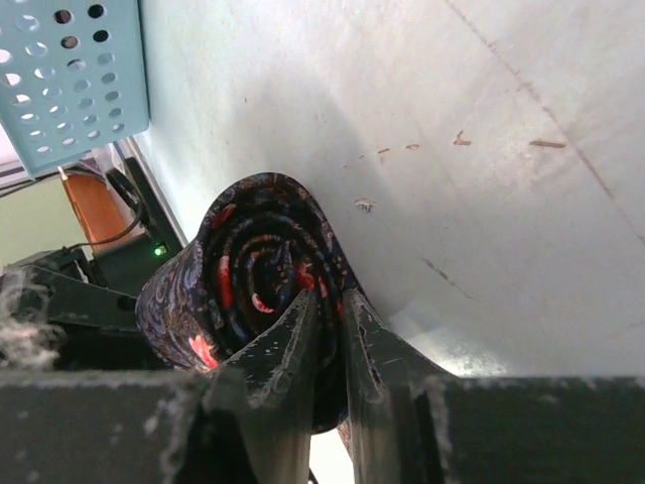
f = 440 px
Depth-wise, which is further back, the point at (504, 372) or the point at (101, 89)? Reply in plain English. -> I think the point at (101, 89).
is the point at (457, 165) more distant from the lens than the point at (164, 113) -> no
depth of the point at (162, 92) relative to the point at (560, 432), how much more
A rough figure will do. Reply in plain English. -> Approximately 9 inches.
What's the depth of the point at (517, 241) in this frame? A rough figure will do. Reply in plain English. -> About 4 inches from the camera.
